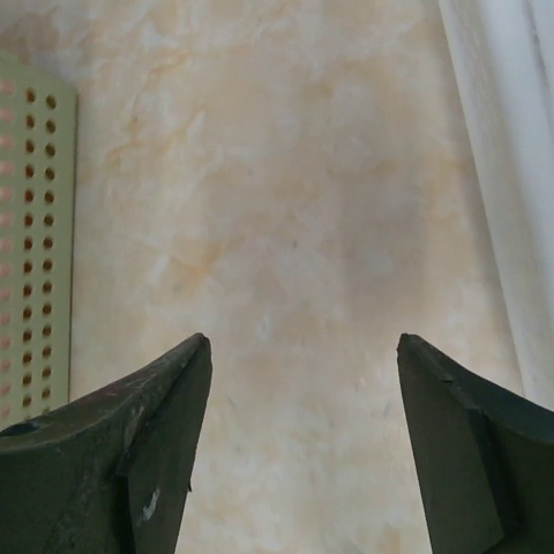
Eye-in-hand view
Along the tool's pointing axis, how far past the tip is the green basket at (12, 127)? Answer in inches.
6.1 in
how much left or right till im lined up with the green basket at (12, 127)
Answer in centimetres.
Left by 17.3 cm
